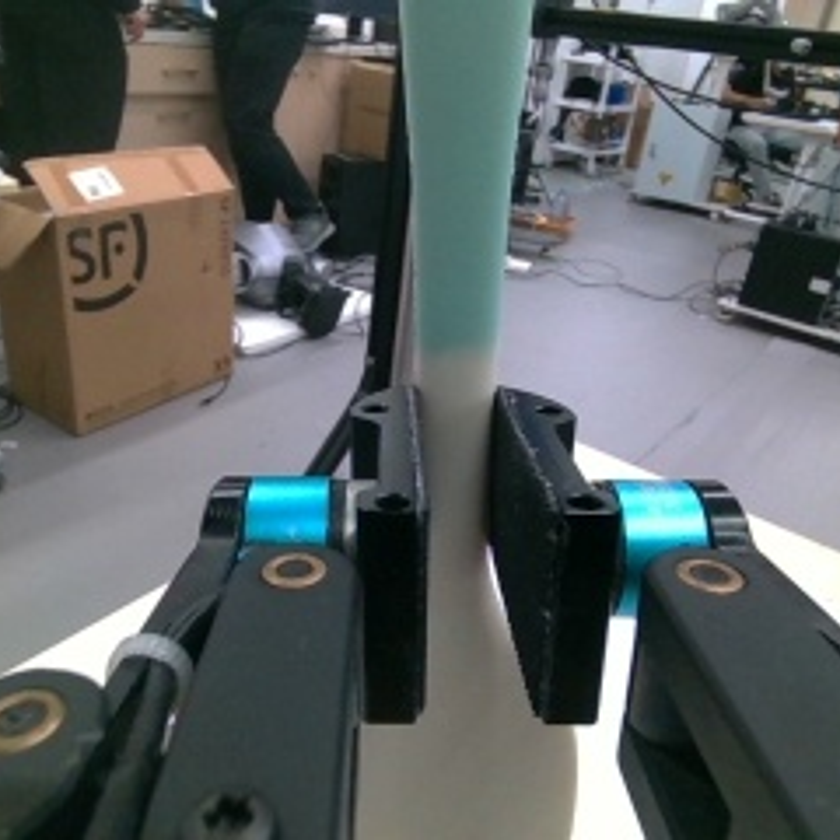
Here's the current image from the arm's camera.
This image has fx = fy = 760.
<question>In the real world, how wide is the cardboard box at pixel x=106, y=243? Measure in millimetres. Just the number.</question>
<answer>617</answer>
